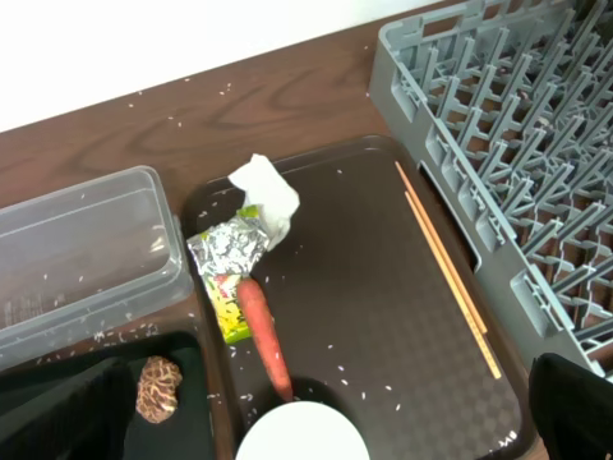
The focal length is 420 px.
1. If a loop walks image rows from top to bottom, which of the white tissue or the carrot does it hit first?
the white tissue
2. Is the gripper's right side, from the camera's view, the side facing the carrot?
no
